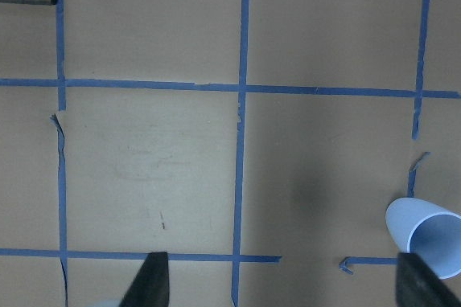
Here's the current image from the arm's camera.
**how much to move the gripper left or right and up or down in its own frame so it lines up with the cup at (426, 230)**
228 millimeters right; 119 millimeters down.

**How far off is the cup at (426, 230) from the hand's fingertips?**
About 424 millimeters.

